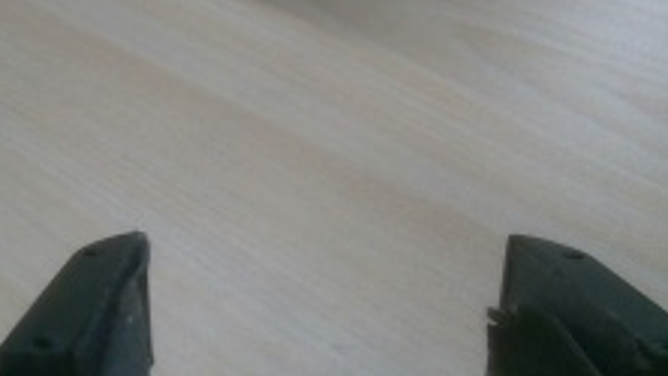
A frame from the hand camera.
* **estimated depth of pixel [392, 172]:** 18.2 cm
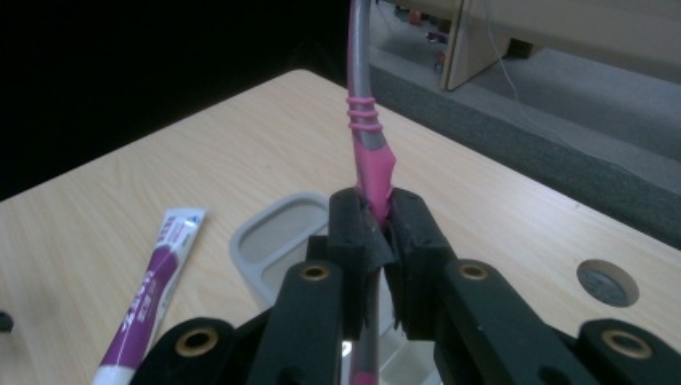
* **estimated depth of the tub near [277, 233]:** 24.3 cm
